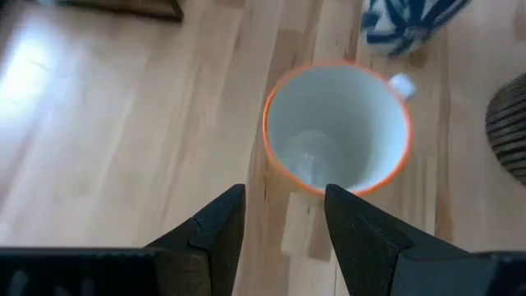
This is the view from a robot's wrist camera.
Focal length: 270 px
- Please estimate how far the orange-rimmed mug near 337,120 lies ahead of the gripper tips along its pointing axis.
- 0.122 metres.
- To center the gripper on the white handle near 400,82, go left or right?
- Right.
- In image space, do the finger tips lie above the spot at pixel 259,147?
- Nope.
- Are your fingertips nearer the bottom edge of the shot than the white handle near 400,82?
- Yep.
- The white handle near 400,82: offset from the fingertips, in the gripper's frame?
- Right by 0.079 metres, then up by 0.038 metres, then forward by 0.083 metres.
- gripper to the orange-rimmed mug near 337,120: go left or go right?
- Right.
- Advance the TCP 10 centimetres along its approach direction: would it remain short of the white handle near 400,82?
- Nope.
